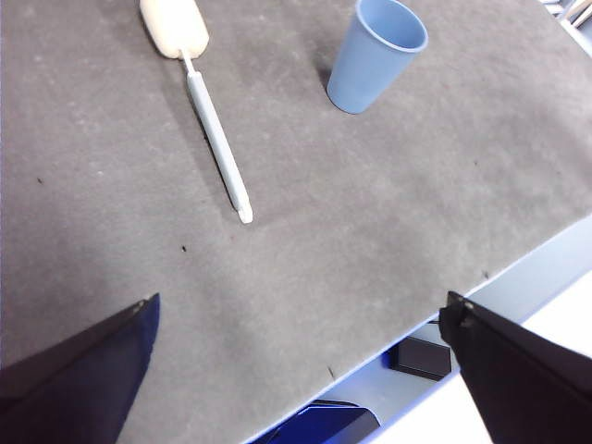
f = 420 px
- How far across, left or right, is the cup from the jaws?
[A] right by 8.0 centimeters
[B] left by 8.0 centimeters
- [A]
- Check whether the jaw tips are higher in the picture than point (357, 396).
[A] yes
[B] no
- [A]
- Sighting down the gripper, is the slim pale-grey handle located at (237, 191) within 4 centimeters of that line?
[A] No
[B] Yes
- [A]
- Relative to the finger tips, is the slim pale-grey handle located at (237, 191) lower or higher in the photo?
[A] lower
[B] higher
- [B]
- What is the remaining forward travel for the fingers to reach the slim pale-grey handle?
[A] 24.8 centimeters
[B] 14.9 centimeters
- [A]
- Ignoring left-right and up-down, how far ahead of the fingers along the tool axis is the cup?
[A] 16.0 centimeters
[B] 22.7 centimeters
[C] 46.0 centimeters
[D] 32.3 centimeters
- [D]
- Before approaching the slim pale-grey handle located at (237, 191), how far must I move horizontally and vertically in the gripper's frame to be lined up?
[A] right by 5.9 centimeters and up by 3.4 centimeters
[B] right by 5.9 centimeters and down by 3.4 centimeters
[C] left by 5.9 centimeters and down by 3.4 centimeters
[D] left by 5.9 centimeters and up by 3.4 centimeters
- [C]
